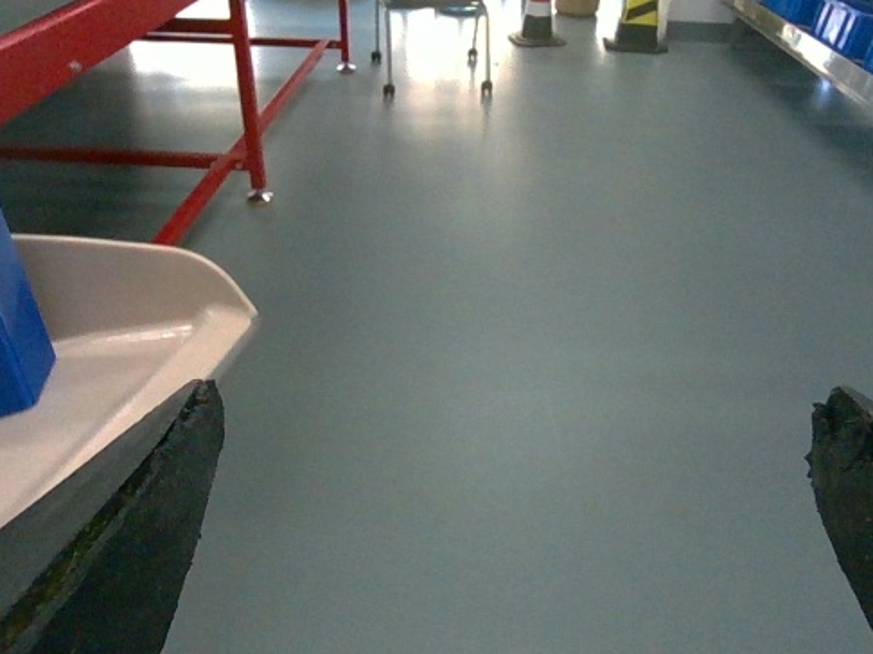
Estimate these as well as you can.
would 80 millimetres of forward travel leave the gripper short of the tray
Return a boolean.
true
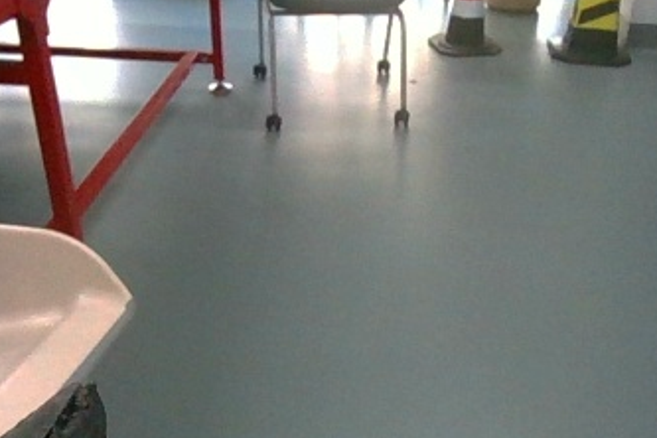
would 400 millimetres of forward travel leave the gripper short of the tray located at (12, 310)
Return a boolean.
false
